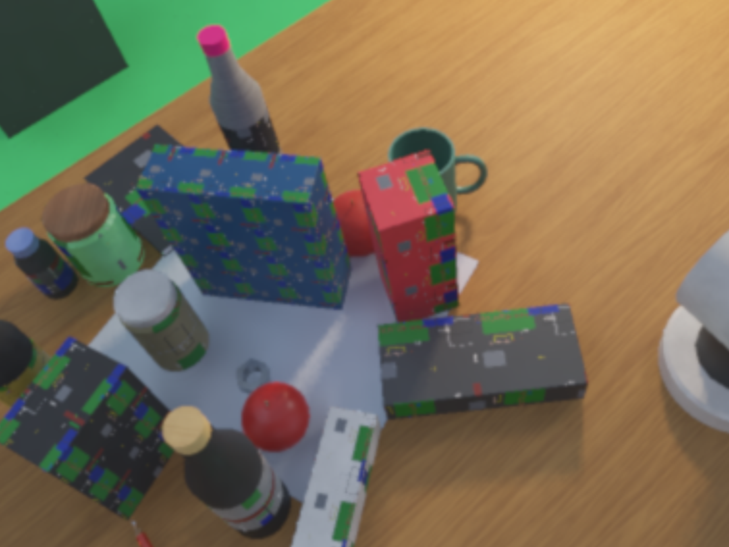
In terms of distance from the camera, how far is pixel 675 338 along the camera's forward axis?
0.748 meters

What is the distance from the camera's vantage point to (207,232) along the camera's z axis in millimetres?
753

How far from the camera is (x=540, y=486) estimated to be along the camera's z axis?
731 millimetres

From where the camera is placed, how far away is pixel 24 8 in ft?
5.810

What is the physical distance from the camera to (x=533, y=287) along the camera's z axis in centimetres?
83.6

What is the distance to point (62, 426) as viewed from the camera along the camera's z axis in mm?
644

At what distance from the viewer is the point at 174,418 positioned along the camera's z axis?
56.3 centimetres

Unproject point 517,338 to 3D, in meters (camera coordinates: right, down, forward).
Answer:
(0.156, 0.064, 0.762)

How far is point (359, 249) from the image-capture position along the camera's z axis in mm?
840

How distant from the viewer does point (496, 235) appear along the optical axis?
87.6 cm
